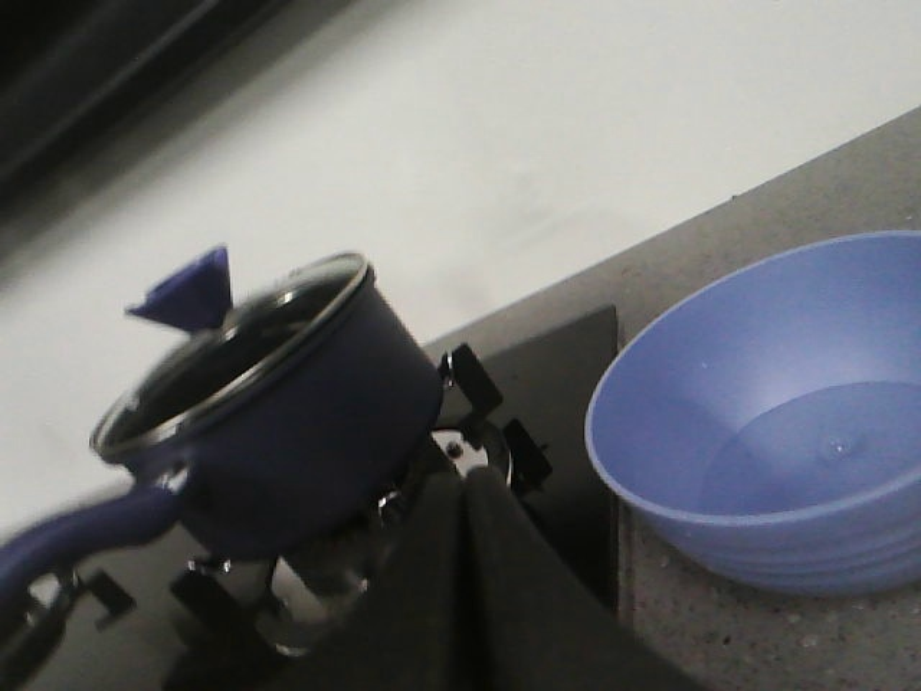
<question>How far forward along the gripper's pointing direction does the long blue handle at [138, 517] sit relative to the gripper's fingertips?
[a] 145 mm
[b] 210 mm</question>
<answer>[a]</answer>
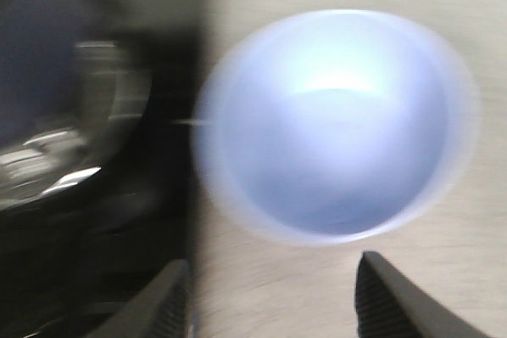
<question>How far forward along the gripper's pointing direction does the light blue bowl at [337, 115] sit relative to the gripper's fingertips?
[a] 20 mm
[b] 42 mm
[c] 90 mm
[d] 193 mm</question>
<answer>[d]</answer>
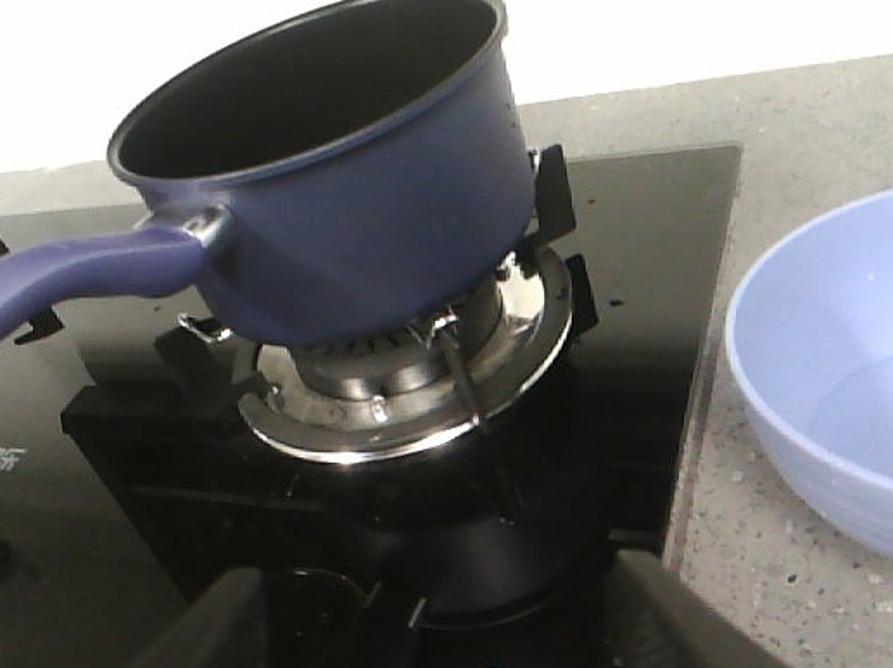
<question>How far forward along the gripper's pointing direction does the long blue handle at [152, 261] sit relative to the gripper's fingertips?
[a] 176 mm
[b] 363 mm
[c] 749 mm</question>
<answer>[a]</answer>
